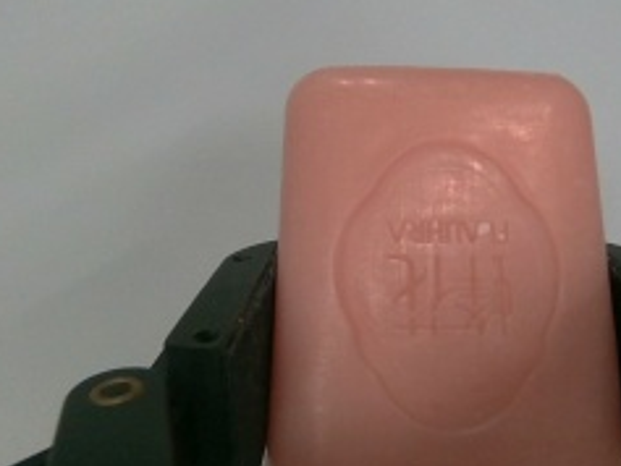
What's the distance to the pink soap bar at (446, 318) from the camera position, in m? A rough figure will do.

~0.07 metres

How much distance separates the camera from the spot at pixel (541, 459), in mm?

~66 millimetres

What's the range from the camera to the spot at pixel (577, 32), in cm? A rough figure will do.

~17 centimetres

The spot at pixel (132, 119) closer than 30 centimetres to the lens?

yep

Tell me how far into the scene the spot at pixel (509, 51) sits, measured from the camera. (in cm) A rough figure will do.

~17 centimetres

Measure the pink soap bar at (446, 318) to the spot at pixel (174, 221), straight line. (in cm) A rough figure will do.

~10 centimetres

